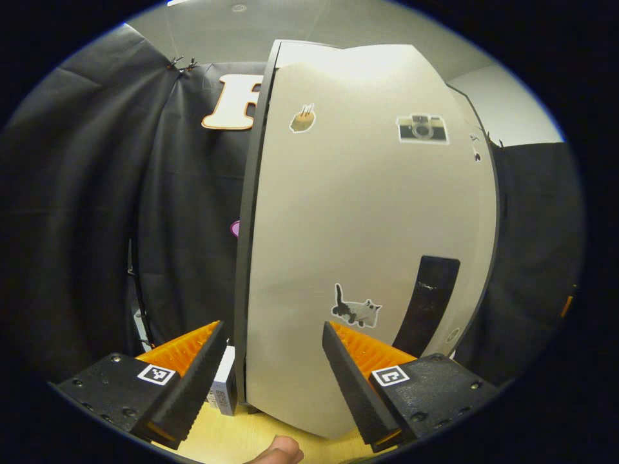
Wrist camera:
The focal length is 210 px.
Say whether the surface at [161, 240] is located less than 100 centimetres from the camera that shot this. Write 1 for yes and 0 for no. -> 1
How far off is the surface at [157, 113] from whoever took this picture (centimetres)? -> ~43.7 centimetres
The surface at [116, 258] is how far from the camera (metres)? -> ~0.375 metres
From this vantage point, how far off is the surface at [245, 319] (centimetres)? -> ~26.6 centimetres
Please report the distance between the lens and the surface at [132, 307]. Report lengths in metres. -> ~0.459 metres
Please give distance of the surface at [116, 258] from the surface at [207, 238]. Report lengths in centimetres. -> ~30.1 centimetres
